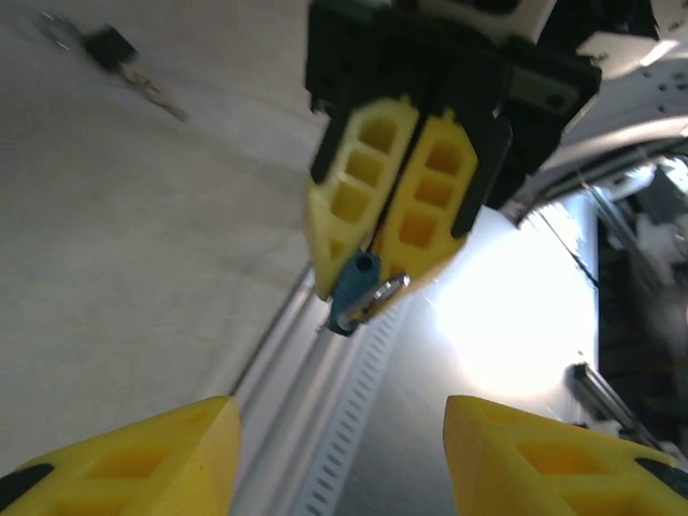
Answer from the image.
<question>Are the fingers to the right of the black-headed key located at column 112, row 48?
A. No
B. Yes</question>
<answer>B.</answer>
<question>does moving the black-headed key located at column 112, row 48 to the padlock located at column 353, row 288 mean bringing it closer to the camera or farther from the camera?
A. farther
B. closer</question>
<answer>B.</answer>
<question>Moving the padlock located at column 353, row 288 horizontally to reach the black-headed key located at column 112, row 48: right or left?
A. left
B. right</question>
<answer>A.</answer>
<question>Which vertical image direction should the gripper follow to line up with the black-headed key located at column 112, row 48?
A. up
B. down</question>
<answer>A.</answer>
